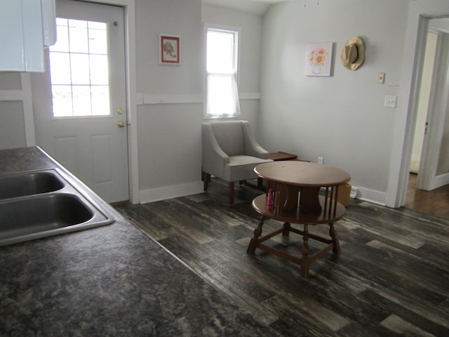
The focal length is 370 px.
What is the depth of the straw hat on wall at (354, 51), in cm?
426.2
